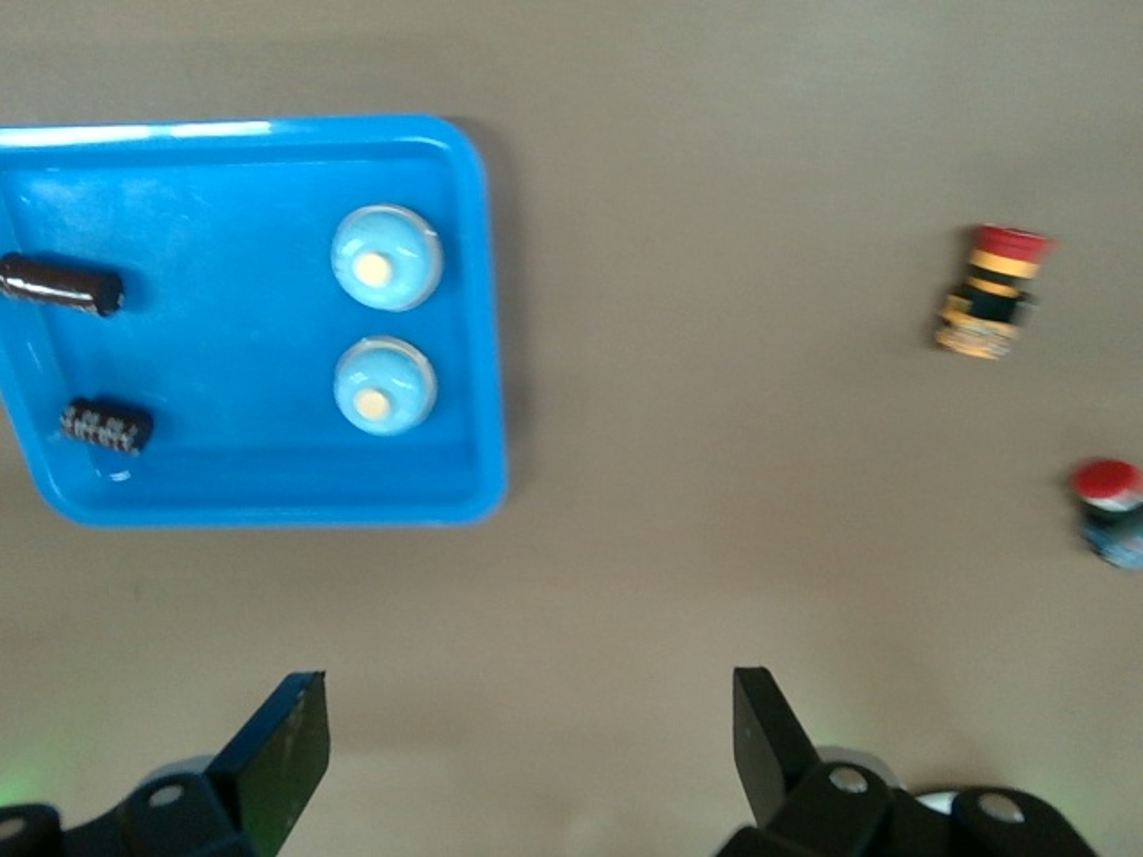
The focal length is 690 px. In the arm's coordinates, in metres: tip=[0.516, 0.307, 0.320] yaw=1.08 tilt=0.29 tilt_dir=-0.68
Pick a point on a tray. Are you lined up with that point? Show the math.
Tray: pixel (234, 215)
Spot straight below the gripper: (580, 332)
Gap right in the image ≈ -0.218 m
Gap up in the image ≈ 0.077 m
Image right, in the arm's axes = (cos(yaw), sin(yaw)) = (cos(1.08), sin(1.08)) = (0.471, 0.882)
Image up, in the arm's axes = (-sin(yaw), cos(yaw)) = (-0.882, 0.471)
Move = gap right · image right + gap up · image up = -0.218 · (0.471, 0.882) + 0.077 · (-0.882, 0.471) = (-0.171, -0.156) m
Target = tip + move = (0.516, 0.307) + (-0.171, -0.156) = (0.345, 0.151) m
Length of the move = √((-0.171)² + (-0.156)²) = 0.231 m
Lined up (within 0.02 m)? 0.231 ≥ 0.02, so no
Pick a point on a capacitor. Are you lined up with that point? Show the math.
Capacitor: pixel (63, 284)
Spot straight below the gripper: (580, 332)
Gap right in the image ≈ -0.322 m
Gap up in the image ≈ 0.039 m
Image right, in the arm's axes = (cos(yaw), sin(yaw)) = (cos(1.08), sin(1.08)) = (0.471, 0.882)
Image up, in the arm's axes = (-sin(yaw), cos(yaw)) = (-0.882, 0.471)
Move = gap right · image right + gap up · image up = -0.322 · (0.471, 0.882) + 0.039 · (-0.882, 0.471) = (-0.186, -0.266) m
Target = tip + move = (0.516, 0.307) + (-0.186, -0.266) = (0.330, 0.041) m
Length of the move = √((-0.186)² + (-0.266)²) = 0.325 m
Lined up (within 0.02 m)? 0.325 ≥ 0.02, so no
